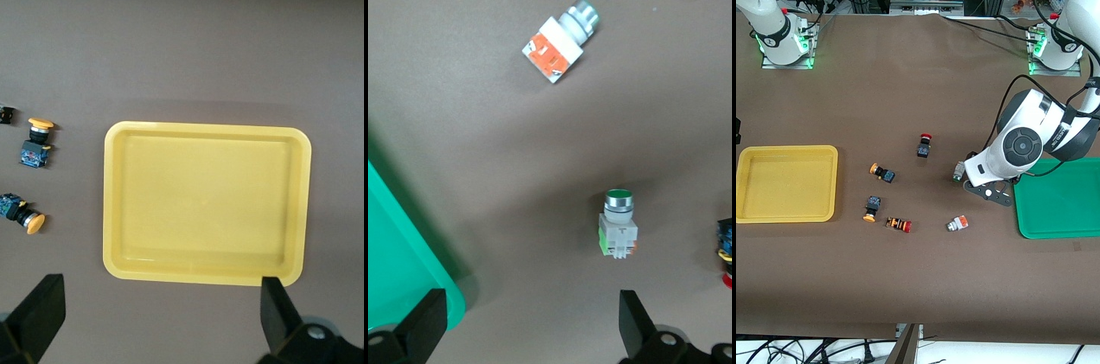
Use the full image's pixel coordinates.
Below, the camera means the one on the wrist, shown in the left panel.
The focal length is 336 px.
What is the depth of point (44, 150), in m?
0.557
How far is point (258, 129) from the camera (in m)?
0.539
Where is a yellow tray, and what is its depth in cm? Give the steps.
Location: (204, 131)
Opposite edges: (103, 199), (307, 208)
Size in pixels = sqrt((307 - 103)^2 + (208 - 199)^2) = 204 px
Physical size: about 33.4 cm
Depth = focal length * physical size / size in pixels = 336 * 33.4 / 204 = 55.0 cm
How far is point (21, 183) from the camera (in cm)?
58.5
